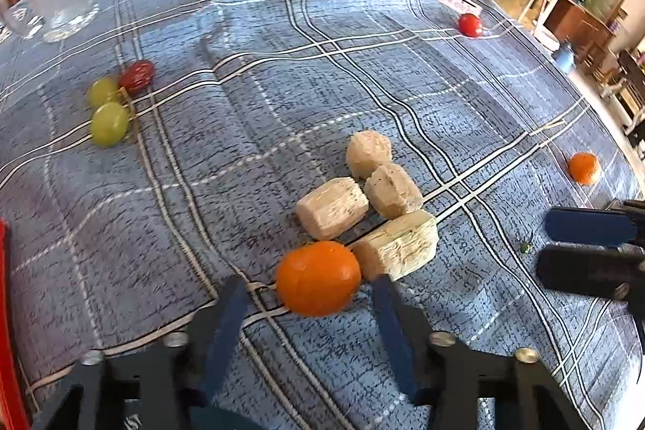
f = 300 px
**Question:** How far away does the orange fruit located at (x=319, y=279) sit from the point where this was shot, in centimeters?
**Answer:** 11.1 cm

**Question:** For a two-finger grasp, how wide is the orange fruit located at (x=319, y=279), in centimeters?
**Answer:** 3.5 cm

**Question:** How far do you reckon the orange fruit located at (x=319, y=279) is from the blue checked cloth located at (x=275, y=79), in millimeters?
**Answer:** 144 mm

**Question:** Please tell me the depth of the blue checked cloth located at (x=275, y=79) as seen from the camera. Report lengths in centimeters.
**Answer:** 19.5 cm

